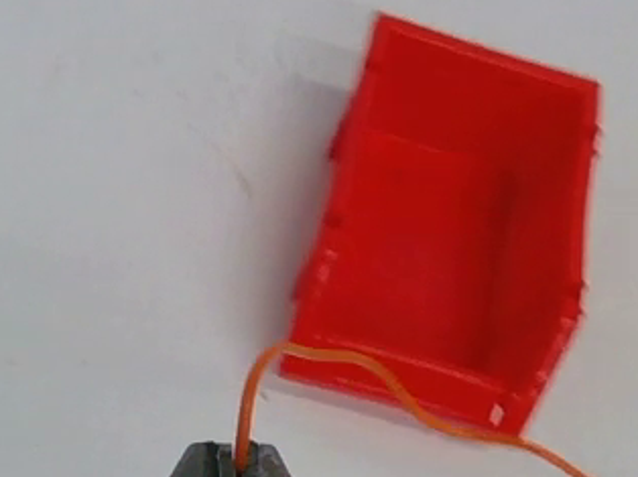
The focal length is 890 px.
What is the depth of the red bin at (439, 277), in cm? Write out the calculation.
Actual span ≈ 17.2 cm
Opposite edges: (405, 387), (510, 58)
Span in pixels = √((510 − 405)² + (387 − 58)²) = 345 px
Distance from the camera = focal length × actual span / span in pixels = 890 × 17.2 / 345 = 44.4 cm
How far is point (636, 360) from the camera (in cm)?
46.7
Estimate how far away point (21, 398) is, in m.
0.416
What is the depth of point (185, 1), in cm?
51.5
